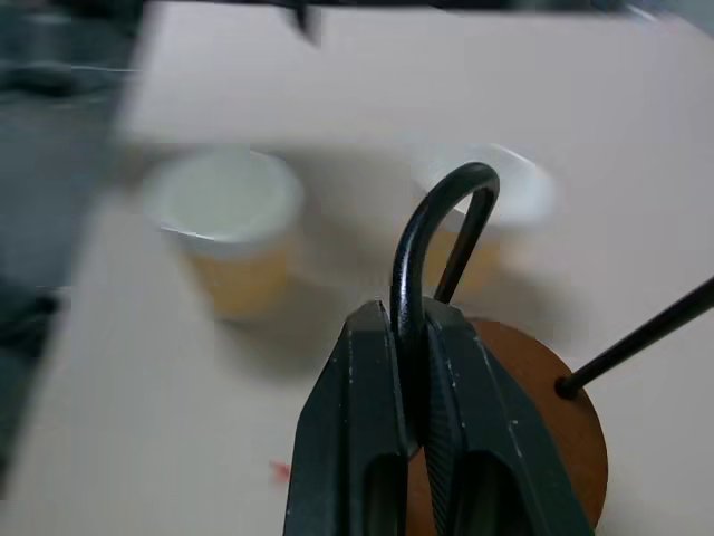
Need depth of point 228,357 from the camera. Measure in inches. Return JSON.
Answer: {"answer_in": 10.2}
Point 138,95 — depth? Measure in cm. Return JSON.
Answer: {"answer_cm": 42.9}
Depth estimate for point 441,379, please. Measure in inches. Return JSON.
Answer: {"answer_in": 2.7}
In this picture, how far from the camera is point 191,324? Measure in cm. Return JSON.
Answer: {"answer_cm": 27.0}
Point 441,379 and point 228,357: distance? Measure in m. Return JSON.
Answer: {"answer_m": 0.212}
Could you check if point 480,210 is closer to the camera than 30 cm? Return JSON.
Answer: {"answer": true}
